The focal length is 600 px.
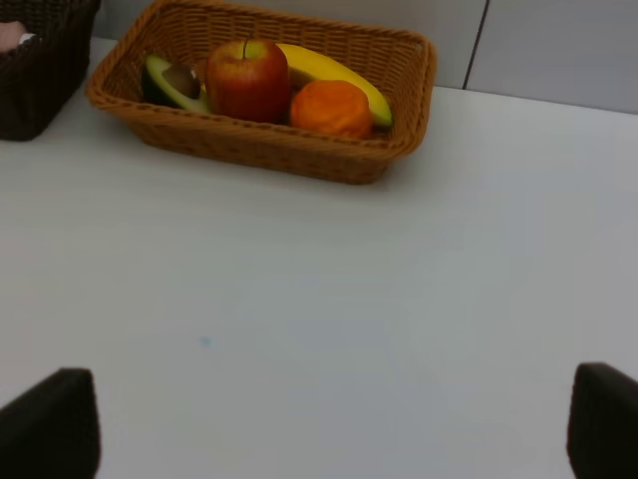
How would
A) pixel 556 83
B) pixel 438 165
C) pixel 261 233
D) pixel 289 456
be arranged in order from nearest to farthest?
pixel 289 456 → pixel 261 233 → pixel 438 165 → pixel 556 83

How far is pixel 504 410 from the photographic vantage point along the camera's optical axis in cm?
41.4

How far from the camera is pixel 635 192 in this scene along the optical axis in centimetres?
57.6

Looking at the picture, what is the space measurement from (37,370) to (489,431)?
309 millimetres

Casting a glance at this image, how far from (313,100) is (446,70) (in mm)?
203

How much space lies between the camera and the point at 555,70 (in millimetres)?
638

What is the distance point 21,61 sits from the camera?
504 millimetres

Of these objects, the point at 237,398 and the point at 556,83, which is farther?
the point at 556,83

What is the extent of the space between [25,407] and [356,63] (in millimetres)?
582

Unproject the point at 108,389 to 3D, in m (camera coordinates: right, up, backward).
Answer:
(-0.141, -0.098, -0.408)

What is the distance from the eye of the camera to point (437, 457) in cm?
38.9

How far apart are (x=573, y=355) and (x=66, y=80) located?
0.516m

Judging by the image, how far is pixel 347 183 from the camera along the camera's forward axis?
1.835 feet

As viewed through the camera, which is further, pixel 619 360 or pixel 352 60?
pixel 352 60

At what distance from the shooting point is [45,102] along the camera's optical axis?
21.99 inches

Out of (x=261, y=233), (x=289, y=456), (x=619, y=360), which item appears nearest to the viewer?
(x=289, y=456)

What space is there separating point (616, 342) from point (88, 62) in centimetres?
56.1

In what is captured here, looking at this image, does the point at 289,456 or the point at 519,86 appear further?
the point at 519,86

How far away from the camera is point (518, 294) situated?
48.3 centimetres

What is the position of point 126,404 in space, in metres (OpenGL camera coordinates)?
(-0.126, -0.106, -0.402)

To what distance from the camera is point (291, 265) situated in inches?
19.31

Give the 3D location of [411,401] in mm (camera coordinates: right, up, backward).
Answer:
(65, -108, -414)

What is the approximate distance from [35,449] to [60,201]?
0.476m
